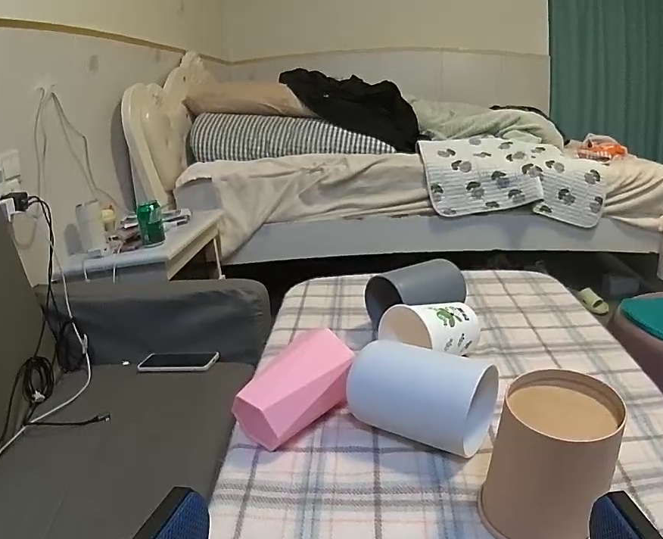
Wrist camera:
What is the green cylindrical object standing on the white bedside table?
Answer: It is a green drink can.
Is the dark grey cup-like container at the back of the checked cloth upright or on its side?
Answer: On its side
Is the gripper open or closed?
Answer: The gripper is open, with its two fingers far apart.
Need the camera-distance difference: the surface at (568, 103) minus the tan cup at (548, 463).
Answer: roughly 101.8 inches
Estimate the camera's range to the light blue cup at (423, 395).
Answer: roughly 12.0 inches
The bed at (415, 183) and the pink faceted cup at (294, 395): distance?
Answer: roughly 52.7 inches
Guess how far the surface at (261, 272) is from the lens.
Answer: roughly 73.7 inches
